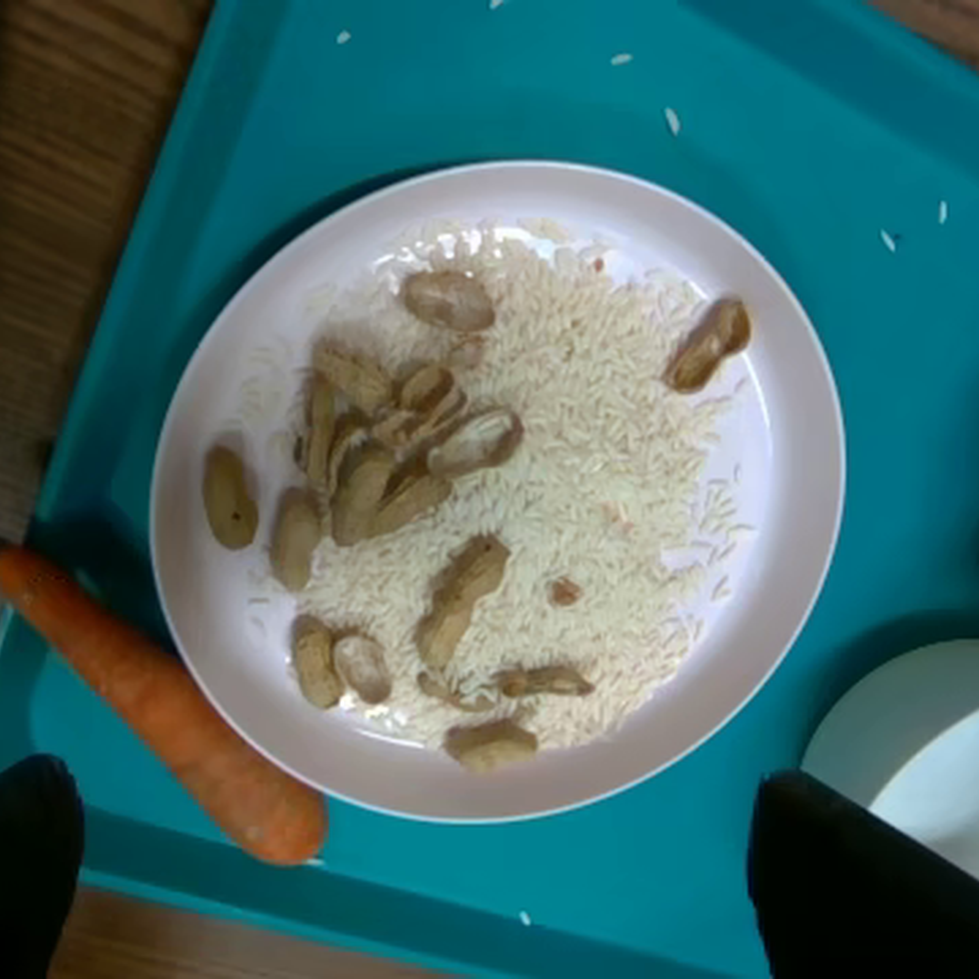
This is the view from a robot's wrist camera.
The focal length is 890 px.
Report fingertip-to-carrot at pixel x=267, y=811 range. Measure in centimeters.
16.4

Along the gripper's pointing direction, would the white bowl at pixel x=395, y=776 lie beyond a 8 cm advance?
Yes.

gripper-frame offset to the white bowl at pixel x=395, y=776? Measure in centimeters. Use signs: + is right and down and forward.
-0.6, 11.9, 12.7

